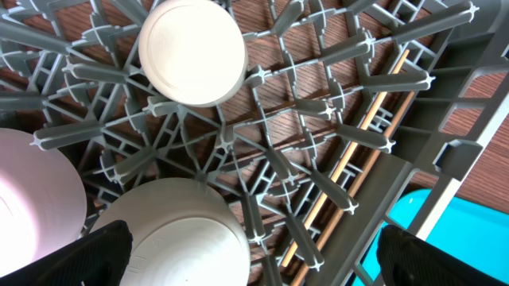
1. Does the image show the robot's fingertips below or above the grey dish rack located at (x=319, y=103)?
below
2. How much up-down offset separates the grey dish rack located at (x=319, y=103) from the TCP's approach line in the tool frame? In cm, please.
up 1.1
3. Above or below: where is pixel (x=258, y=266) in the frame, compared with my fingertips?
below
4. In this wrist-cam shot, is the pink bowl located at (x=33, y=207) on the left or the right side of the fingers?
left
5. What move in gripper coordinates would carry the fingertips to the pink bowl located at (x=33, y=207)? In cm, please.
left 14.9, down 4.2, forward 6.4
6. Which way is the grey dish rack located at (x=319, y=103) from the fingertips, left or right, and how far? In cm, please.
right 5.1
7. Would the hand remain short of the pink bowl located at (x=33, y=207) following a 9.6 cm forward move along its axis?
no
